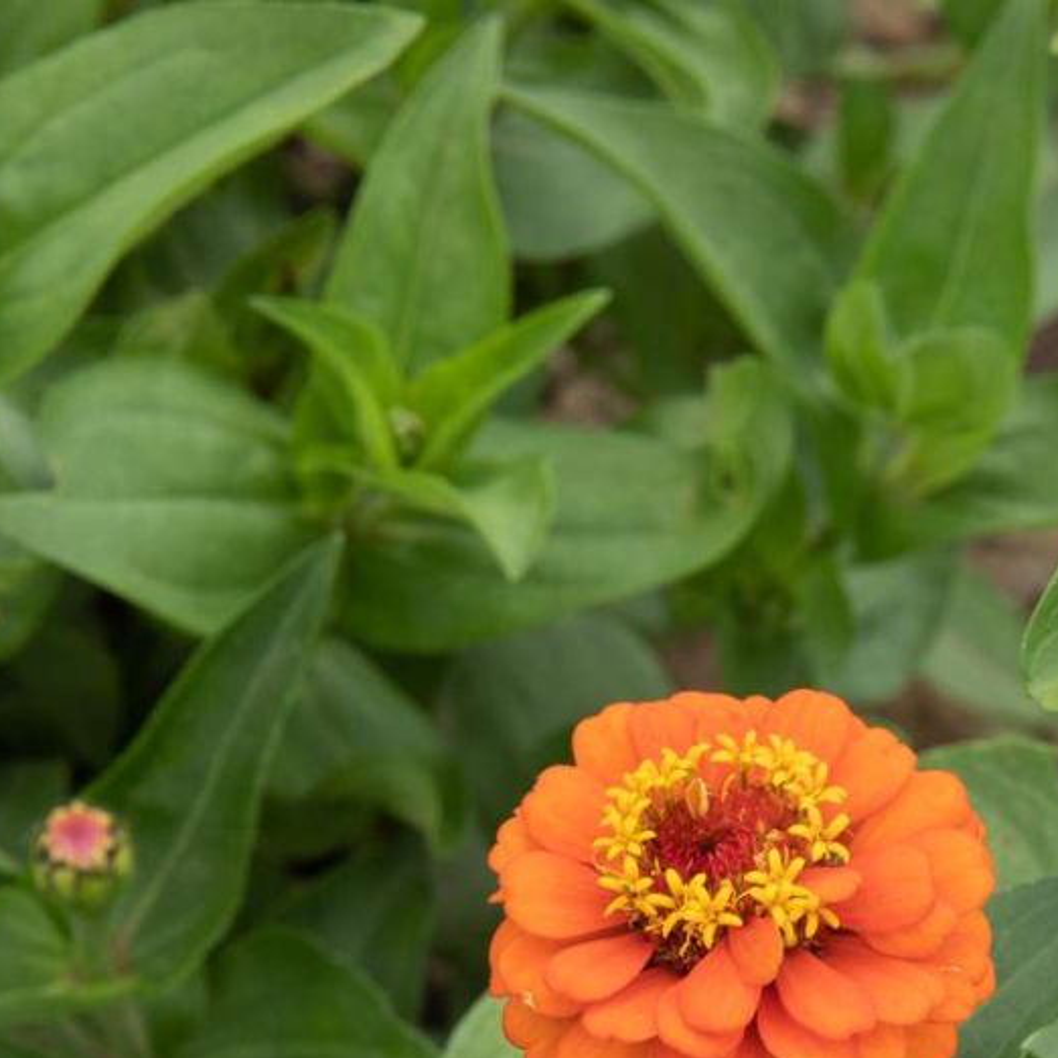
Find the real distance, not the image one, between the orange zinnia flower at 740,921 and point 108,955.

160 millimetres

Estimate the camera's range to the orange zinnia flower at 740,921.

405 millimetres

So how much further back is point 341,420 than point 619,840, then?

152 millimetres

